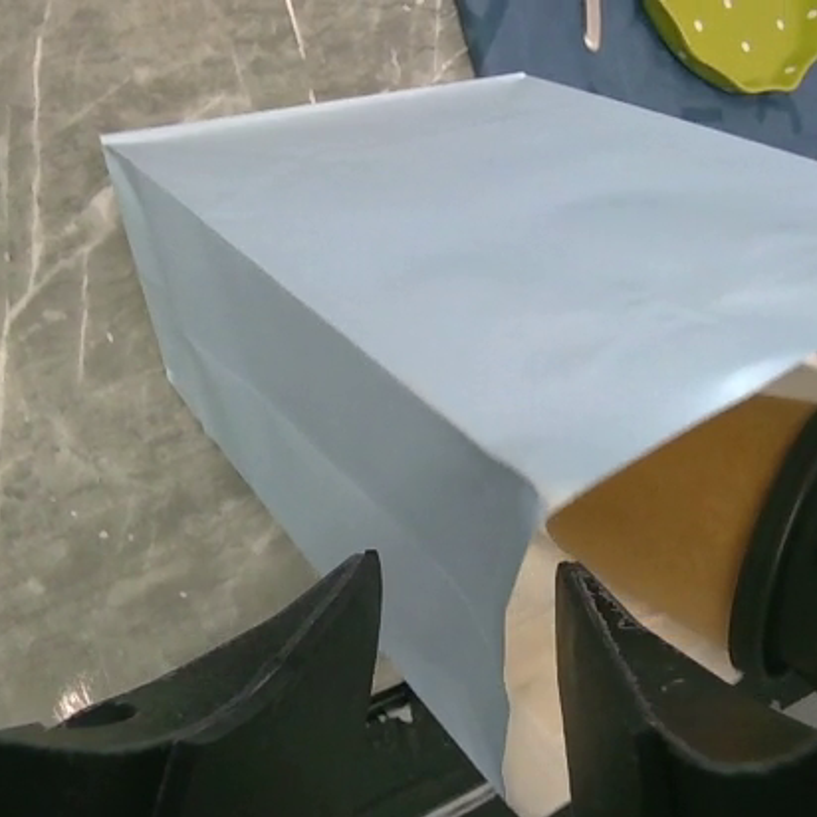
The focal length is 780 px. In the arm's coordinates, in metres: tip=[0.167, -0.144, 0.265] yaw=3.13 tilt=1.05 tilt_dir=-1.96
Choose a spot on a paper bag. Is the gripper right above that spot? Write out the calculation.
Paper bag: at (441, 306)
Going straight down, the gripper lands at: (194, 543)
Gap right in the image ≈ 0.011 m
Gap up in the image ≈ 0.061 m
Image right, in the arm's axes = (cos(yaw), sin(yaw)) = (cos(3.13), sin(3.13)) = (-1.000, 0.012)
Image up, in the arm's axes = (-sin(yaw), cos(yaw)) = (-0.012, -1.000)
Move = gap right × image right + gap up × image up = 0.011 × (-1.000, 0.012) + 0.061 × (-0.012, -1.000) = (-0.012, -0.061) m
New position = tip + move = (0.167, -0.144) + (-0.012, -0.061) = (0.155, -0.205) m
Distance to move = √((-0.012)² + (-0.061)²) = 0.062 m
Lined up (within 0.02 m)? 0.062 ≥ 0.02, so no
